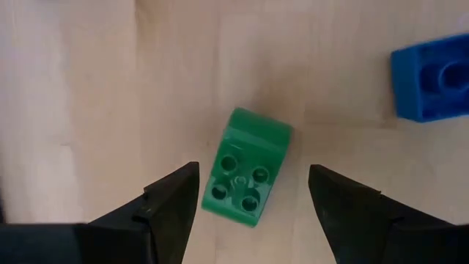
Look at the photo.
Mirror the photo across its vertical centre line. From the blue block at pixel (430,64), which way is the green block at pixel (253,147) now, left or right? Right.
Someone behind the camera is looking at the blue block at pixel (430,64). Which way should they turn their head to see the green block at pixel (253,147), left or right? Left.
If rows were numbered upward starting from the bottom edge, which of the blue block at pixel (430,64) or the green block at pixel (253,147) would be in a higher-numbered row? The blue block.
